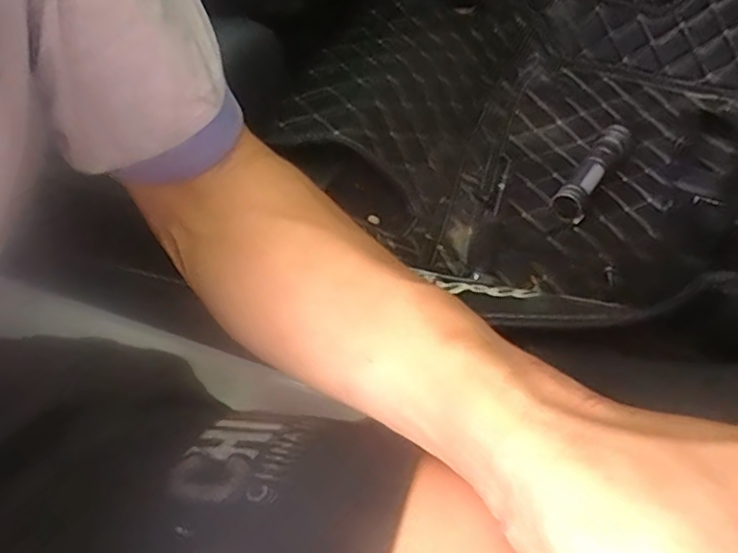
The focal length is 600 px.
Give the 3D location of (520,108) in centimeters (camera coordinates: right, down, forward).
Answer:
(17.5, -19.4, 69.6)

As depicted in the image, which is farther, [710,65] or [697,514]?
[710,65]

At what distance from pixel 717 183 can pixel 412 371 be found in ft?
1.84

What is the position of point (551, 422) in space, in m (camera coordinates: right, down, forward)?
(0.049, 0.039, 0.161)

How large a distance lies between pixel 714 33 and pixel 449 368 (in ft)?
2.33

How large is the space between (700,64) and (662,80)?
47mm

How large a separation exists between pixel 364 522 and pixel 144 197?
21.1cm

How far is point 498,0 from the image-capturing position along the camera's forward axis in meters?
0.76

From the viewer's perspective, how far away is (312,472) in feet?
0.81

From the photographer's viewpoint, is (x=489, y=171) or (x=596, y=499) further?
(x=489, y=171)

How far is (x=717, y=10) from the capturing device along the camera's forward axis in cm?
69.9

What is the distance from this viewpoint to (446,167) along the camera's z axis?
601mm

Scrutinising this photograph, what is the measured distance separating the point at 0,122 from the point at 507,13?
66.0 centimetres

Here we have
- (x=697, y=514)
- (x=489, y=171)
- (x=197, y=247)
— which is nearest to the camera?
(x=697, y=514)

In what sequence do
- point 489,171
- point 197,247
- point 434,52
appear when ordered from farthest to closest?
point 434,52 → point 489,171 → point 197,247

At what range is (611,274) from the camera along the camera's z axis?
0.54 m

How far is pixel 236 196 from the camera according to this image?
0.30 meters

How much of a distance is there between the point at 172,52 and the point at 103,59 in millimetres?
31

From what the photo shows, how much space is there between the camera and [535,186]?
2.007 ft

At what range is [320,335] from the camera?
0.24 metres

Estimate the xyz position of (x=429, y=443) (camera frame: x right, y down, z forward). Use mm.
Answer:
(21, 58, 208)

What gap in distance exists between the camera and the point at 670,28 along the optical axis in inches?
28.10

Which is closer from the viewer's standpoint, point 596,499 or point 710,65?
point 596,499
